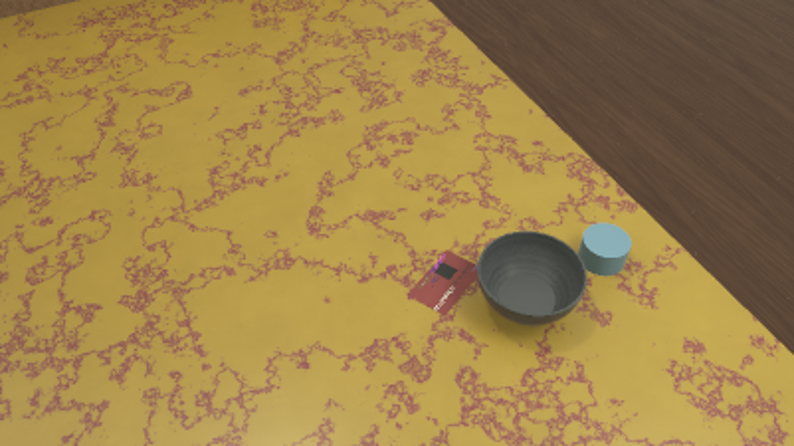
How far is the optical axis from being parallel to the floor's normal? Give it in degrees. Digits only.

43

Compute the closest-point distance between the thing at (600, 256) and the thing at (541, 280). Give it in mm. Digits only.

32

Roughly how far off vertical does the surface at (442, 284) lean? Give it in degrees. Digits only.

90

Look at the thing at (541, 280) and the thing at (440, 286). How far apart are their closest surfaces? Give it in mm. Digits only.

24

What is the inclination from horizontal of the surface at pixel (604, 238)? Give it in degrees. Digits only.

0

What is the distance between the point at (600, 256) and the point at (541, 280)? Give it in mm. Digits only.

74

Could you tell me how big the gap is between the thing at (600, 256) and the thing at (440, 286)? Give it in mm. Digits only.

120

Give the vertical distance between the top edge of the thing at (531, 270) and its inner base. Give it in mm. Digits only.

49

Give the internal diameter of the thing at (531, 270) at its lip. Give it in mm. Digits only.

115

